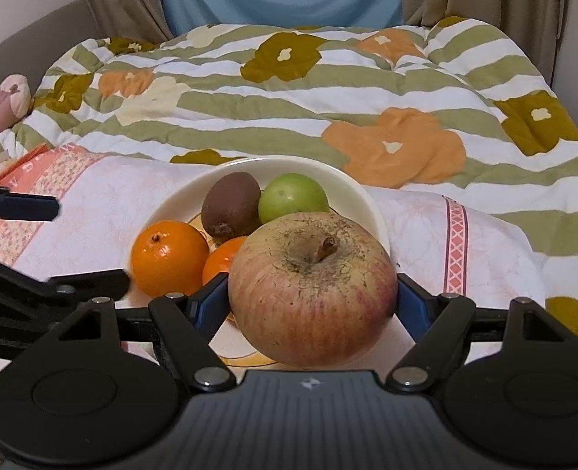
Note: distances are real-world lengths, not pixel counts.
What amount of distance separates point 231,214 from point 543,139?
0.628 meters

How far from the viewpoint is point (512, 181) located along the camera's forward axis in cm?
47.3

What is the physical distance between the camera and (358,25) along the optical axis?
1.192m

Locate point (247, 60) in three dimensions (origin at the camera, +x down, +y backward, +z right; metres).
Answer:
(-0.514, -0.901, -0.130)

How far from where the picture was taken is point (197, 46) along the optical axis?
3.590 ft

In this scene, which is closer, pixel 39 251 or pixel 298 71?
pixel 39 251

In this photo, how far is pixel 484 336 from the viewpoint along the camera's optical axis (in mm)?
82

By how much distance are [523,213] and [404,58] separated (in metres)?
0.619

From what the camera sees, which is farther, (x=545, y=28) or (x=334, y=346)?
(x=545, y=28)

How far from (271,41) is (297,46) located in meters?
0.120

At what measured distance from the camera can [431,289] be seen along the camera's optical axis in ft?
0.734

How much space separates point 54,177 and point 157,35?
1.289 m

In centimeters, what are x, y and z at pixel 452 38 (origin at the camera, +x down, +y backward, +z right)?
(-56.9, -78.1, 47.9)

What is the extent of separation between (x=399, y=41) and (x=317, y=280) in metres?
1.030

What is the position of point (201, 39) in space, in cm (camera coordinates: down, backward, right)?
(-74.0, -110.6, -35.1)

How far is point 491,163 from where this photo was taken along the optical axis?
51.4 centimetres

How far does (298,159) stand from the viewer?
11.14 inches

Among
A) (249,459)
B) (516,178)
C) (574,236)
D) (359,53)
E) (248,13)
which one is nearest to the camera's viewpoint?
(249,459)

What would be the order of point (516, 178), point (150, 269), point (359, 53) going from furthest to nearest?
1. point (359, 53)
2. point (516, 178)
3. point (150, 269)

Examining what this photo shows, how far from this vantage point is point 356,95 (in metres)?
0.683

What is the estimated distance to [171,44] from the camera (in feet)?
4.058

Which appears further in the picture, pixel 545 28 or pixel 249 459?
pixel 545 28

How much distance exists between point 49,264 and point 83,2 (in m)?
1.625
